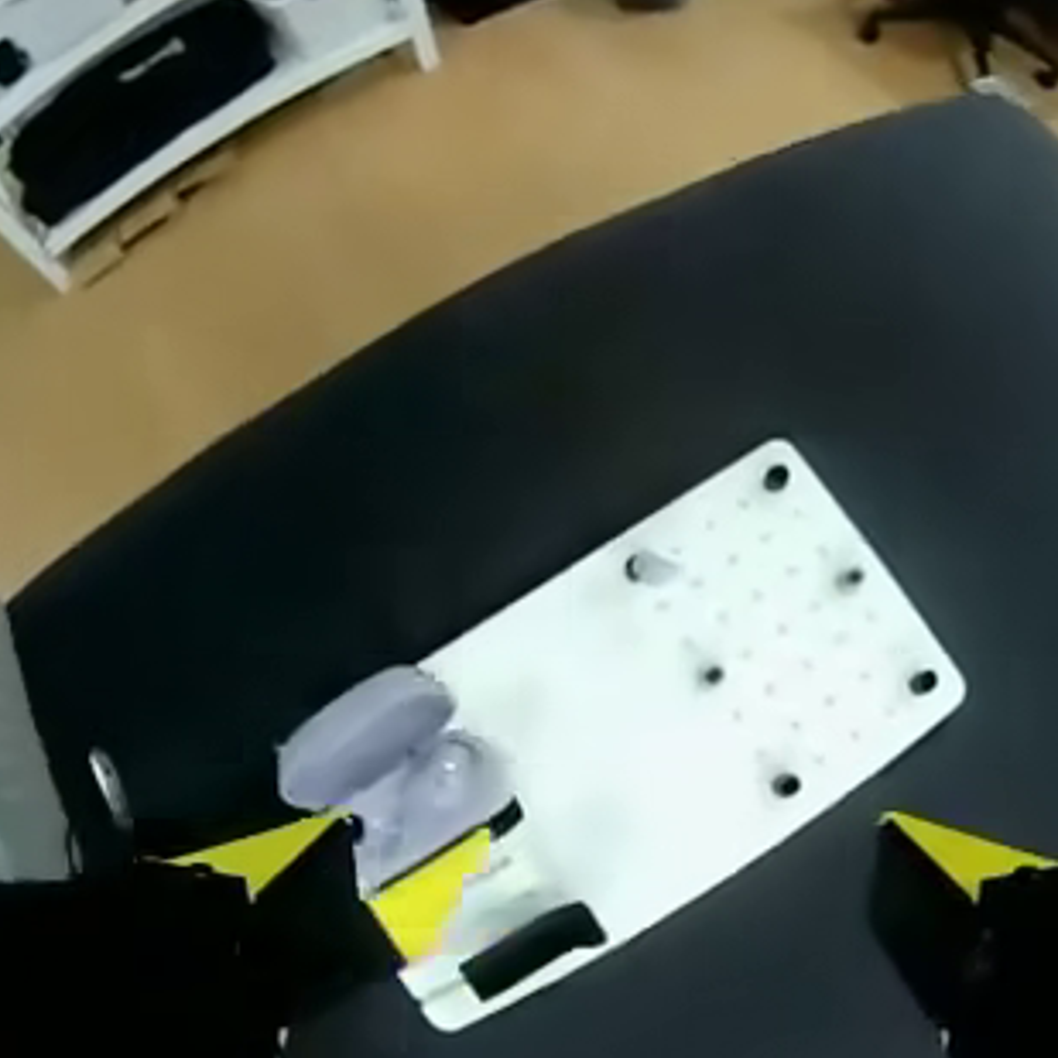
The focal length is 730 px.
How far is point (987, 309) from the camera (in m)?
0.387
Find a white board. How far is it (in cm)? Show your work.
Pixel: (693, 703)
Edges: (531, 593), (718, 883)
Apparent size = sqrt((718 - 531)**2 + (883 - 593)**2) = 345 px
Real size ~ 16.0 cm
Distance from the camera = focal length * real size / apparent size = 730 * 16.0 / 345 = 33.9 cm
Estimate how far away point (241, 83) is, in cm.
130.1
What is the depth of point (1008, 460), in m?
0.360
